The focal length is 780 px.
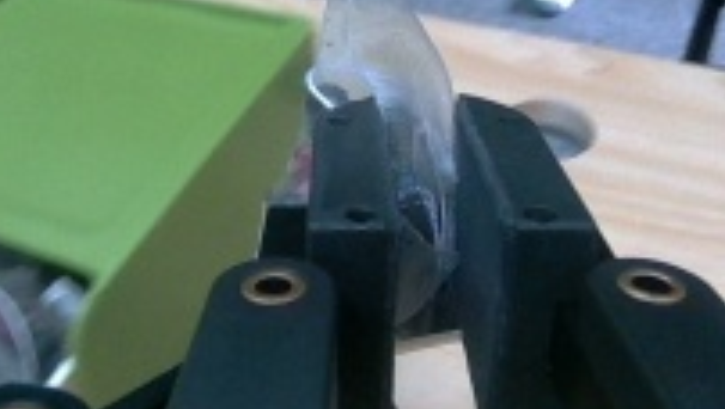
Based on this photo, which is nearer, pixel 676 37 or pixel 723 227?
pixel 723 227

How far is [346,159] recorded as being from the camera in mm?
91

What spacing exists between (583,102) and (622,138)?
1.30 inches

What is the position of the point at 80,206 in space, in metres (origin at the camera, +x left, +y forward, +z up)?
(0.075, 0.205, 0.000)

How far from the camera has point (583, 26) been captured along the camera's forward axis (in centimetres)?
149.3

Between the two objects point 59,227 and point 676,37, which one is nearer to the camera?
point 59,227

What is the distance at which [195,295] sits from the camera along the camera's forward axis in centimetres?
23.0

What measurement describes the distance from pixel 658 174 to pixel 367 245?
339 mm

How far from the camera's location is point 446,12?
1.567 metres

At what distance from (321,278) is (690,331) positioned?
0.106ft

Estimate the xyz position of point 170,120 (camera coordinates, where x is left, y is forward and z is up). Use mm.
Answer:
(58, 233, 26)

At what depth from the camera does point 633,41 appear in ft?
4.776

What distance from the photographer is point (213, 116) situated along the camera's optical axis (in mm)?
226

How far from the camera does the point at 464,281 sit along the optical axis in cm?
9.4

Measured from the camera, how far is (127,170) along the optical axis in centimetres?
21.6

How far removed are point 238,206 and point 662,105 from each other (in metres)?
0.273
